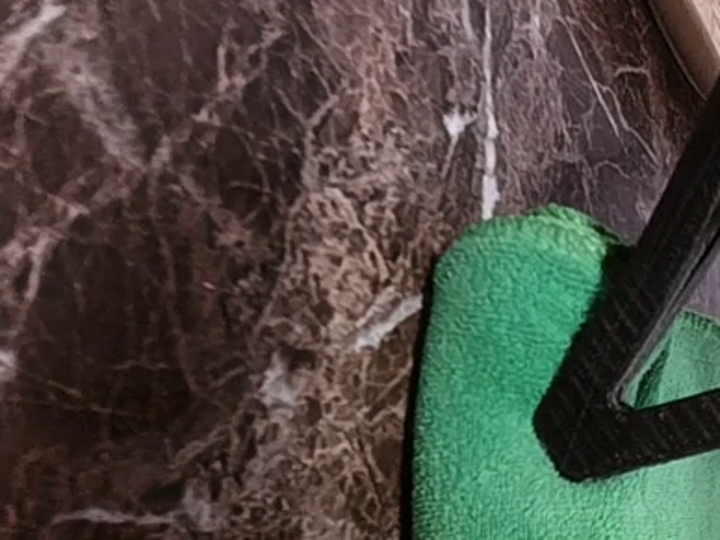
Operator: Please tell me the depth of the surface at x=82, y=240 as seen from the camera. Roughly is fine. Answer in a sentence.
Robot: From the viewpoint of this photo, the surface at x=82, y=240 is 9 cm away.
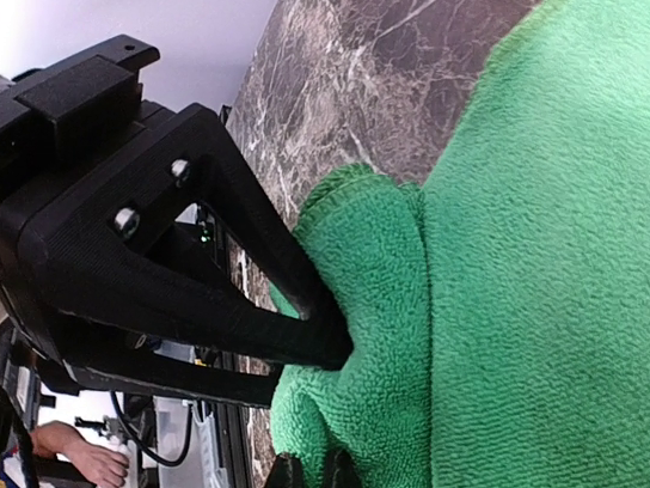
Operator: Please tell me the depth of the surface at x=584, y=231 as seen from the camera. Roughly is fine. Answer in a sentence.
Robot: From the viewpoint of this photo, the surface at x=584, y=231 is 7 cm away.
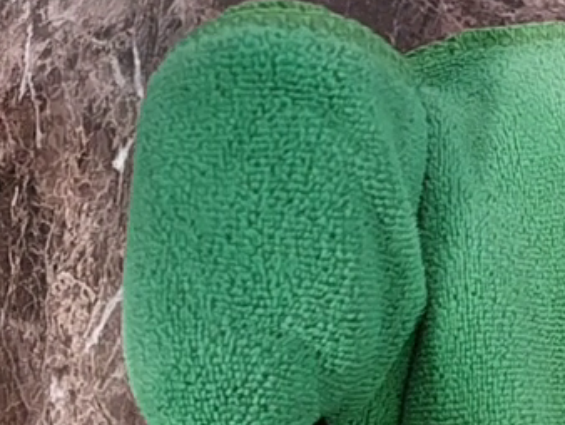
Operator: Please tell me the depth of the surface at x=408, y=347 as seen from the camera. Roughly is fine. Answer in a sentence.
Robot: From the viewpoint of this photo, the surface at x=408, y=347 is 10 cm away.
